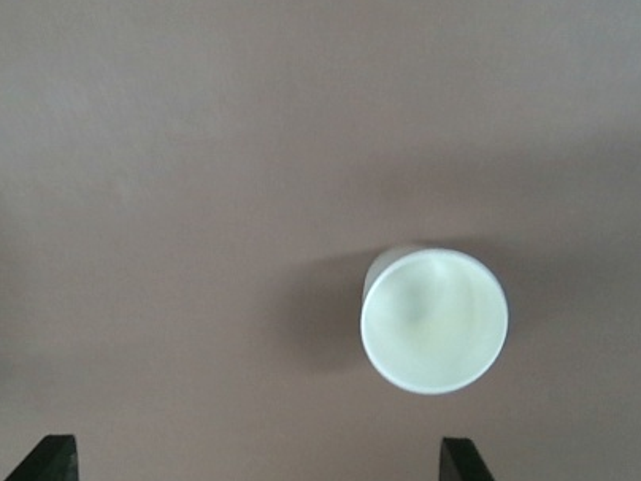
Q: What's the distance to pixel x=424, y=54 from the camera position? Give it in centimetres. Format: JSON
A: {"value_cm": 38.4}
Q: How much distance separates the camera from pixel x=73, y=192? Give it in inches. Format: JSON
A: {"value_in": 15.4}
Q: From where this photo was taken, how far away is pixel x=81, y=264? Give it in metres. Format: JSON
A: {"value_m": 0.399}
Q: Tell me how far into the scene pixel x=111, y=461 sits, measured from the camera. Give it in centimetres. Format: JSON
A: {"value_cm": 42.3}
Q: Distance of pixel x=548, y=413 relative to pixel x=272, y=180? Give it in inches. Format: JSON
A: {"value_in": 9.7}
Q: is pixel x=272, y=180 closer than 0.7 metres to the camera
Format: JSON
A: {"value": true}
